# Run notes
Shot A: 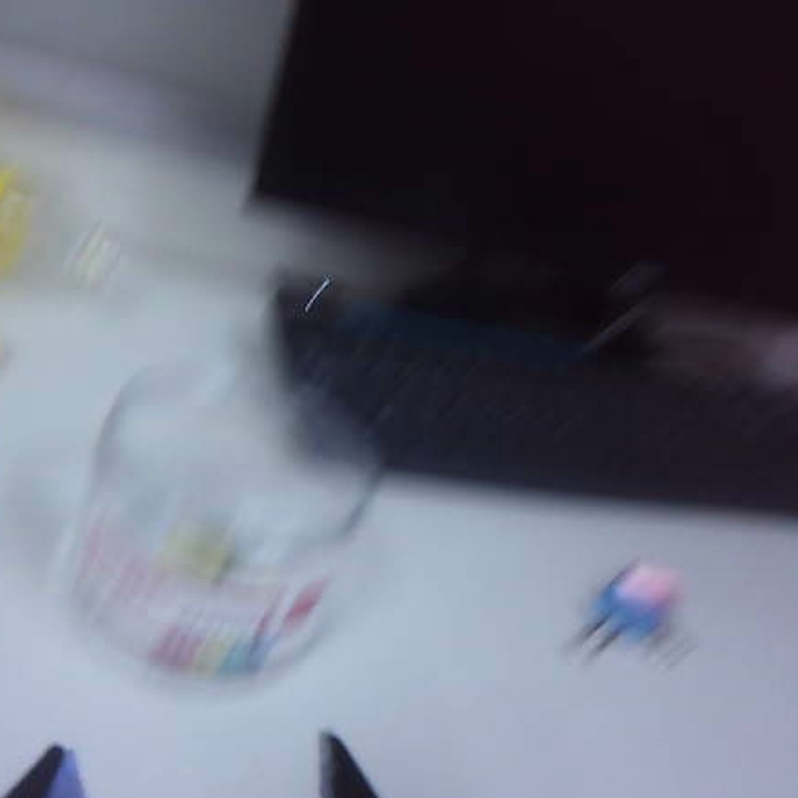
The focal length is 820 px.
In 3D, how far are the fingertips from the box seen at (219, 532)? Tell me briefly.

About 15.3 centimeters from the box seen at (219, 532).

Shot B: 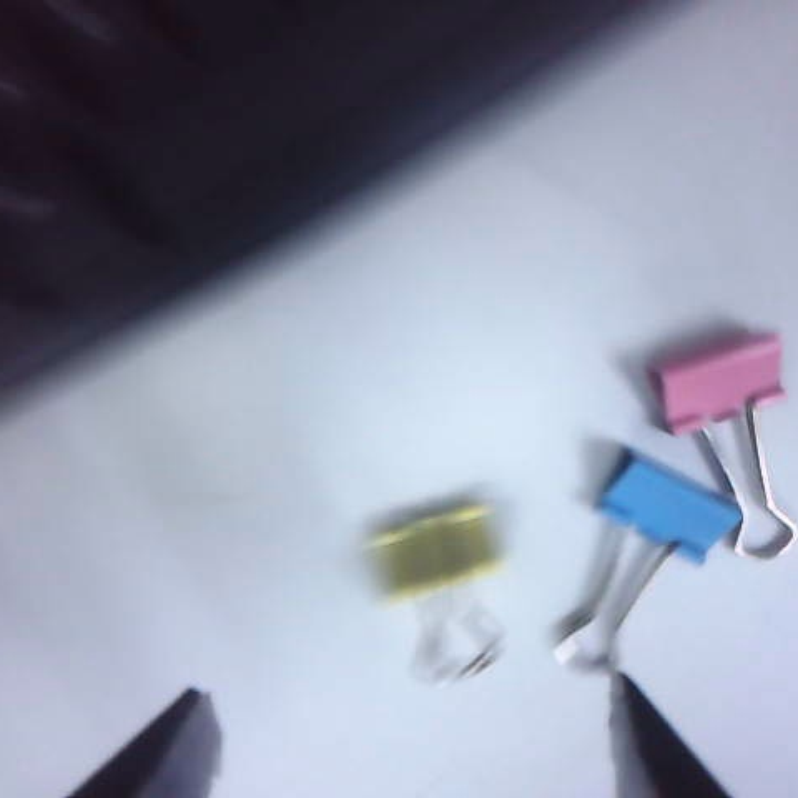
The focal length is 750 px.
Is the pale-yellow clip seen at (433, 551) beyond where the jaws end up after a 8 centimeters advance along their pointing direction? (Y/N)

N

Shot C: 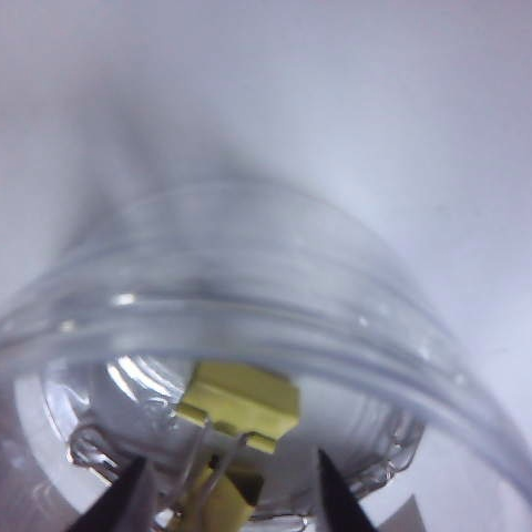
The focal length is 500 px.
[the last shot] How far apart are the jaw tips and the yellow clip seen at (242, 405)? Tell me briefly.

Estimated at 1.8 centimeters.

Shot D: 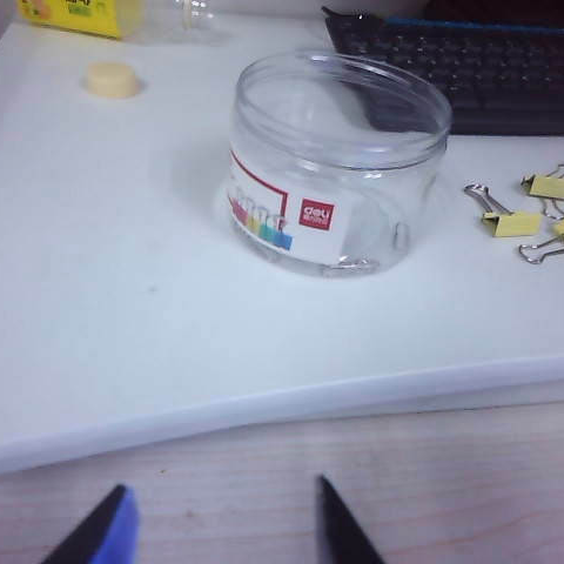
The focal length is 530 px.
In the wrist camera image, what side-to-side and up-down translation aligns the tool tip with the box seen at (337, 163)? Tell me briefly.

3.2 centimeters to the right and 1.8 centimeters up, roughly.

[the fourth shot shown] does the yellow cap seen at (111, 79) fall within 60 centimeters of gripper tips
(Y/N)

Y

